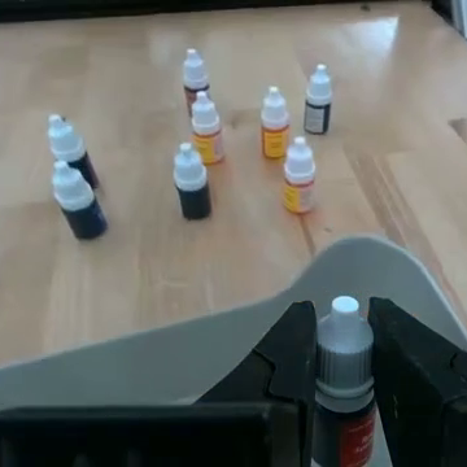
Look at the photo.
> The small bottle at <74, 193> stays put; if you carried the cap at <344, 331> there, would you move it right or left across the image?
left
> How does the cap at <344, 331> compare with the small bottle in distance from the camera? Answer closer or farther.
closer
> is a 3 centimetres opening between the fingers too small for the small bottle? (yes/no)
no
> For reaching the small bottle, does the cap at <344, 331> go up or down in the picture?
up
